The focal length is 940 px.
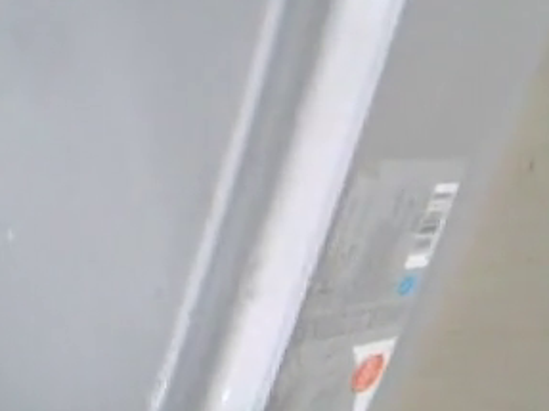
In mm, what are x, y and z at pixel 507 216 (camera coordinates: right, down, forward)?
(41, 2, 170)

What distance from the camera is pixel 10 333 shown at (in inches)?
7.40

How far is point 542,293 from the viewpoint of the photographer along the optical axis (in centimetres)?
16.5

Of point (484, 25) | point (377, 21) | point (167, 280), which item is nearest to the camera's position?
point (377, 21)

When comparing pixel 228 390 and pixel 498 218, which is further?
pixel 498 218

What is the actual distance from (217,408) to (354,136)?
0.05 metres

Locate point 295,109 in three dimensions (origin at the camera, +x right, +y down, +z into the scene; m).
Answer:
(0.003, -0.013, 0.132)

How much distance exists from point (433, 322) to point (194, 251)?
0.06 m

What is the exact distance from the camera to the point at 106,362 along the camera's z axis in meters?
0.17

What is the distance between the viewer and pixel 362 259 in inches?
7.30

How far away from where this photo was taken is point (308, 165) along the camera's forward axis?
0.14 metres

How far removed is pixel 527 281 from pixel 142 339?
67 mm

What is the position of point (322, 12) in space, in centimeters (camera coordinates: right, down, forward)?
(0.6, -2.6, 12.8)

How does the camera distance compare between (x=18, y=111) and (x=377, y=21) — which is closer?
(x=377, y=21)

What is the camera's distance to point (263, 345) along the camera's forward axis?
145 millimetres

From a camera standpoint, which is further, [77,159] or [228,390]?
[77,159]

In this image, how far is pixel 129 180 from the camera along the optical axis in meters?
0.16

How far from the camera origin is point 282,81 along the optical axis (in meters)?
0.13

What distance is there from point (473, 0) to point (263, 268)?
6.8 centimetres

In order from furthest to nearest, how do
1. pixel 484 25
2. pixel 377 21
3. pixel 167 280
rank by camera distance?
pixel 484 25
pixel 167 280
pixel 377 21

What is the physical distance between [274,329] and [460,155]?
54 mm

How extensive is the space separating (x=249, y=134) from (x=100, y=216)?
1.58 inches

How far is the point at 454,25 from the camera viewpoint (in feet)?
0.58
